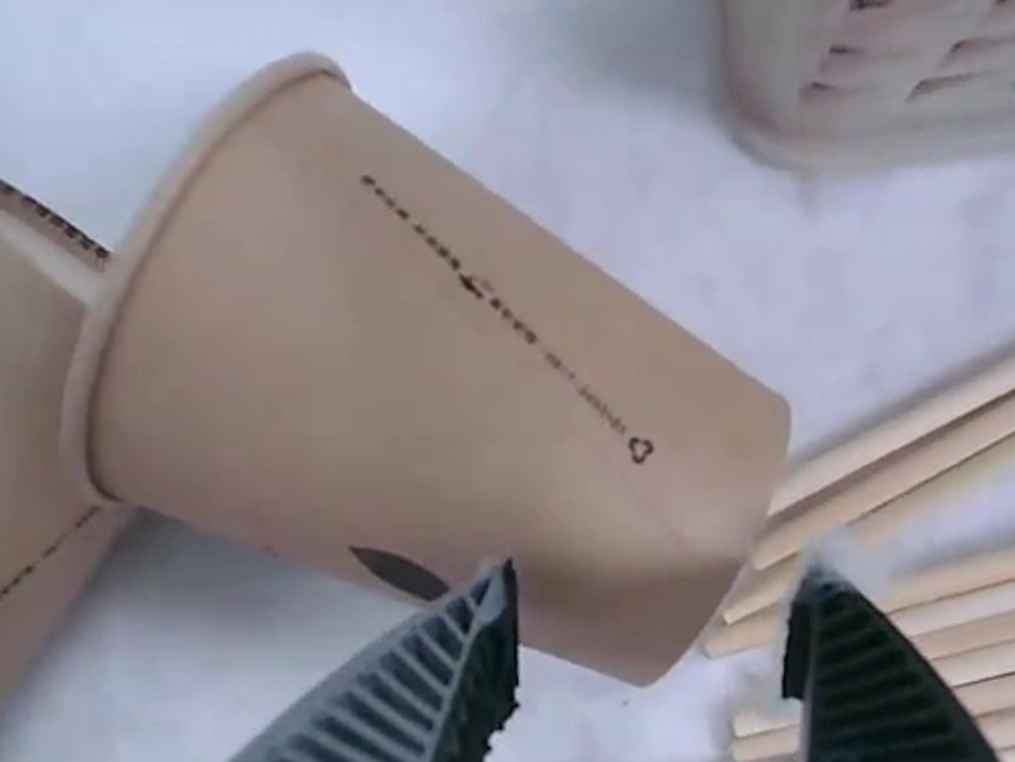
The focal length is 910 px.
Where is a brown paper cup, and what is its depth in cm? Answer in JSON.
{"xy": [344, 366], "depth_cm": 11.7}
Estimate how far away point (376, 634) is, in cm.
18.6
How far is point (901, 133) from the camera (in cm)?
17.0
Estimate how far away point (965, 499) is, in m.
0.17
